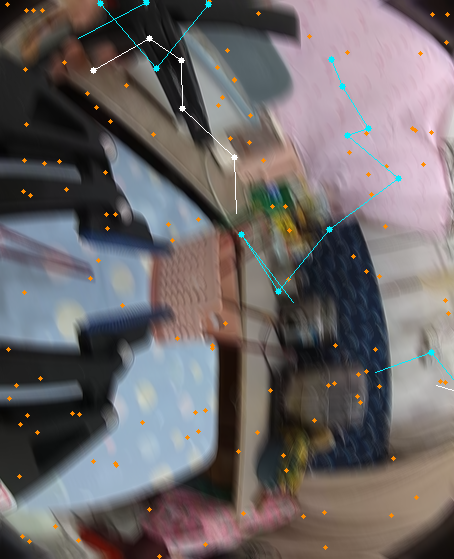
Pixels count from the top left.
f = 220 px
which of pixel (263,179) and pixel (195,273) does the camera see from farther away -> Pixel (263,179).
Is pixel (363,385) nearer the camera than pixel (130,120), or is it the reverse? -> Pixel (130,120).
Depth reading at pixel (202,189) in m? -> Approximately 0.508m.
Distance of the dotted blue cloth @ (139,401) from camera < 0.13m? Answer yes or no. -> No.
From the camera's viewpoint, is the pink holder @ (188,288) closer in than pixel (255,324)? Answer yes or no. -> Yes.
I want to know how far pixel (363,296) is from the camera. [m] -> Approximately 0.963m.
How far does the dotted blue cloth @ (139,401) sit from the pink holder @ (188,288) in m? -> Approximately 0.214m.
